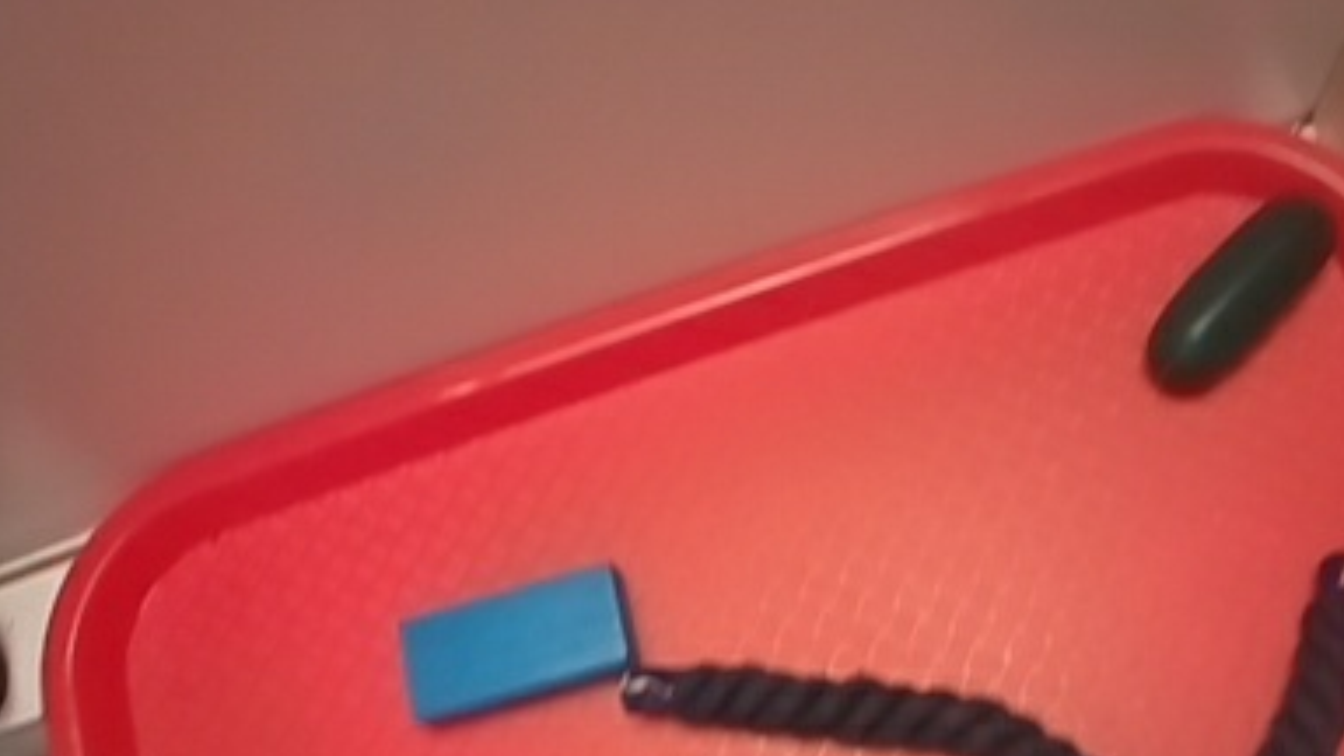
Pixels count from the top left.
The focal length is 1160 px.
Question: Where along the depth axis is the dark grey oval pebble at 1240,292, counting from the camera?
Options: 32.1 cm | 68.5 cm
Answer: 32.1 cm

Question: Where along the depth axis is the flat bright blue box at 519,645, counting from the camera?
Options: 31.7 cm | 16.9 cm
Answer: 31.7 cm

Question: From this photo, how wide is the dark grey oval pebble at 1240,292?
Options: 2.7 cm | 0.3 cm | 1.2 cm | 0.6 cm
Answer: 2.7 cm

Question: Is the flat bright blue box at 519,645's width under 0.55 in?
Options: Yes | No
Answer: No

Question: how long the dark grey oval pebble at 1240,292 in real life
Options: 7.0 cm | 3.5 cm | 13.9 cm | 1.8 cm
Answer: 7.0 cm

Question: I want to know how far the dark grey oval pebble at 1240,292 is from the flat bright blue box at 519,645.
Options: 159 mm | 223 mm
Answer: 223 mm

